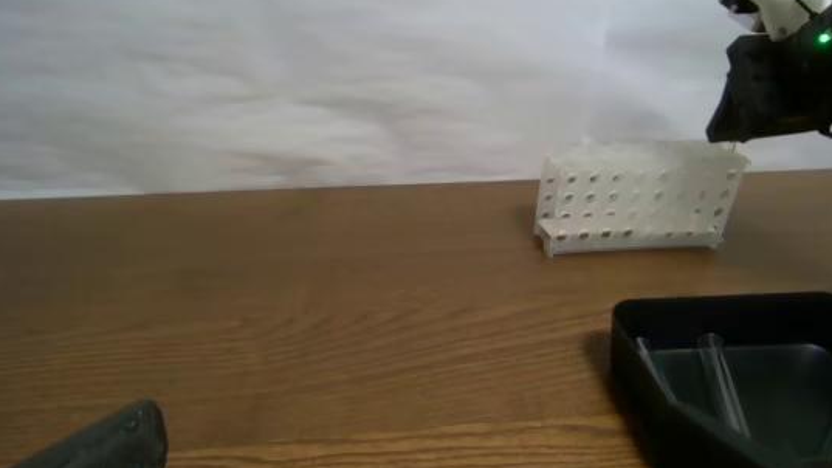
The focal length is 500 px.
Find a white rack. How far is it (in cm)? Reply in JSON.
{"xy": [639, 194], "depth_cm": 46.9}
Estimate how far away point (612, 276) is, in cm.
45.7
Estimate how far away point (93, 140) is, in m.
0.57
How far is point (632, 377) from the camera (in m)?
0.31
